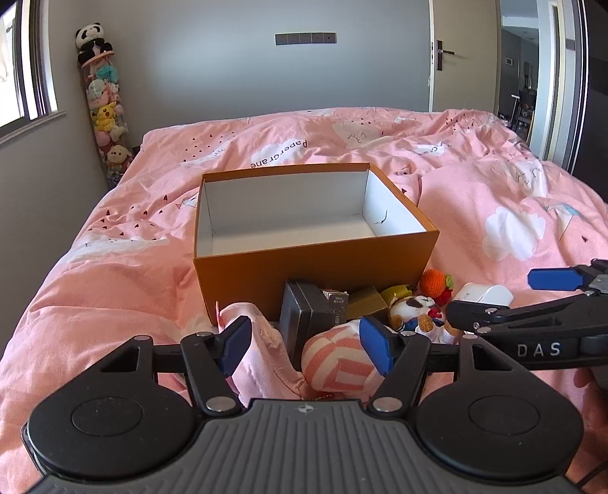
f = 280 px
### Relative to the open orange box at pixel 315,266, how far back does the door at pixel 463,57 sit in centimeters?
Approx. 126.4 cm.

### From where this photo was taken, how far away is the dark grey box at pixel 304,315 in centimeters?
Approx. 25.0 cm.

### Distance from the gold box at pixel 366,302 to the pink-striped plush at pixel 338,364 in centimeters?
Approx. 13.5 cm.

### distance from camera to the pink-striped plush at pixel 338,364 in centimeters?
Approx. 20.1 cm.

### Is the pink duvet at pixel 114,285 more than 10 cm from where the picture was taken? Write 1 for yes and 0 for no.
1

